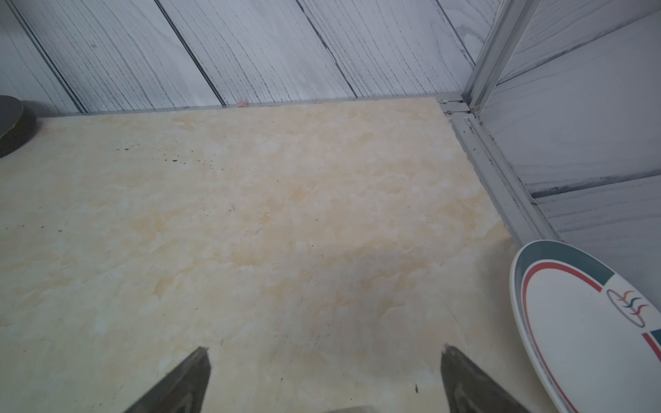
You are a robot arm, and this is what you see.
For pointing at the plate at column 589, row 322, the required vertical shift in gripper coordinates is down.
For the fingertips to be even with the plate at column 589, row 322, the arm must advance 8 cm.
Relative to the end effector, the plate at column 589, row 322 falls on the right.
